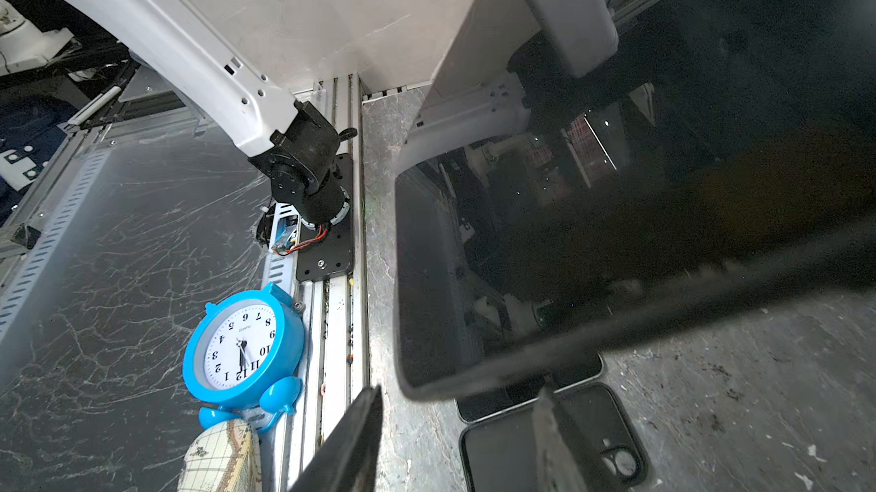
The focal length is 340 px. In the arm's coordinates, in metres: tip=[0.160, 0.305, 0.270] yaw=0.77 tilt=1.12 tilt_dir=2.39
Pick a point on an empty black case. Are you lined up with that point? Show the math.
Empty black case: pixel (512, 461)
Going straight down, the gripper lands at: (479, 458)
Gap right in the picture ≈ 0.029 m
Gap up in the picture ≈ -0.003 m
Picture right, in the arm's axes = (cos(yaw), sin(yaw)) = (cos(0.77), sin(0.77)) = (0.718, 0.696)
Picture up, in the arm's axes = (-sin(yaw), cos(yaw)) = (-0.696, 0.718)
Move = gap right × picture right + gap up × picture up = 0.029 × (0.718, 0.696) + (-0.003) × (-0.696, 0.718) = (0.023, 0.018) m
New position = tip + move = (0.160, 0.305) + (0.023, 0.018) = (0.183, 0.323) m
Length of the move = √(0.023² + 0.018²) = 0.029 m
Lined up (within 0.02 m)? 0.029 ≥ 0.02, so no
